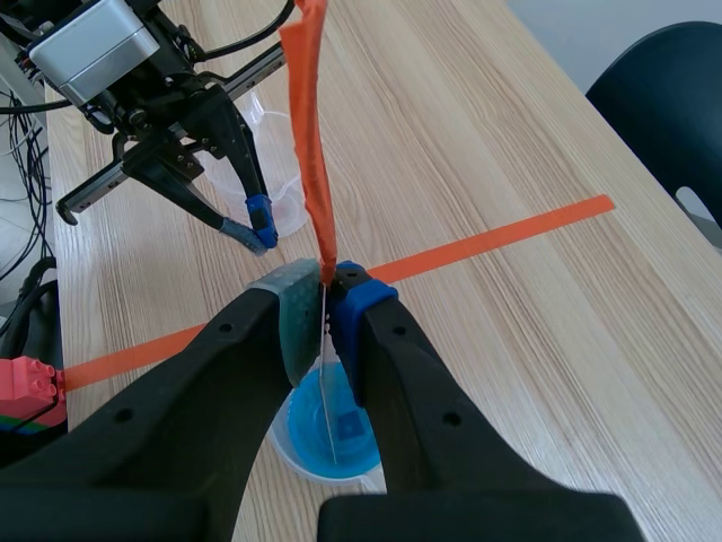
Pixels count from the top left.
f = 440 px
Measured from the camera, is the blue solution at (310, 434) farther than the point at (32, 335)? No
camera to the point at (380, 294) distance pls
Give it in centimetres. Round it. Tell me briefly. Close to 10 cm.
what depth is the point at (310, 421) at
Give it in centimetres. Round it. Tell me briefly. About 34 cm from the camera.
